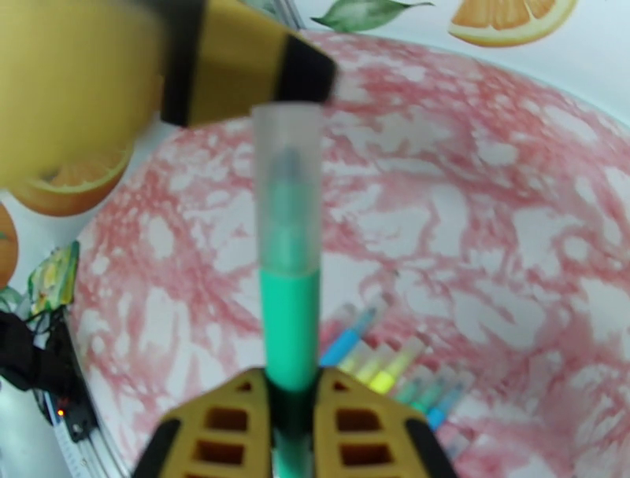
**Question:** Between the frosted cap at pixel 288,180 and the surface at 535,51, what's closest to the camera?
[a] the surface at 535,51
[b] the frosted cap at pixel 288,180
**Answer:** b

**Question:** Of the pen at pixel 290,314 and the surface at 317,53, which one is farther from the camera?
[a] the pen at pixel 290,314
[b] the surface at 317,53
**Answer:** b

**Question:** How far is the surface at 324,276 from me, looking through this camera?
[a] 29.7 cm
[b] 14.5 cm
[c] 20.8 cm
**Answer:** a

**Question:** Where along the depth axis is the surface at 394,271, counting from the camera?
[a] 53.5 cm
[b] 27.4 cm
**Answer:** b

**Question:** Distance between the pen at pixel 290,314 and the frosted cap at pixel 288,180 please
[a] 1.4 cm
[b] 2.9 cm
**Answer:** b

**Question:** So how far away from us is the surface at 55,425 in this picture?
[a] 30.0 cm
[b] 16.7 cm
[c] 54.0 cm
[d] 9.3 cm
**Answer:** a

